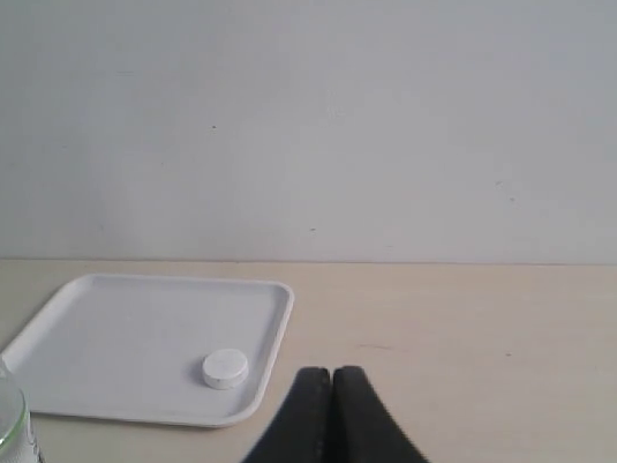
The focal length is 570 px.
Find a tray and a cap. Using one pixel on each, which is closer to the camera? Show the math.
Tray: pixel (108, 333), depth ≈ 57.3 cm
Cap: pixel (226, 368), depth ≈ 50.3 cm
Compare the depths: 50.3 < 57.3
Closer to the camera: cap
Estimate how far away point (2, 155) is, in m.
0.64
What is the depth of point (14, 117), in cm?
60.9
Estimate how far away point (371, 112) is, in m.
0.56
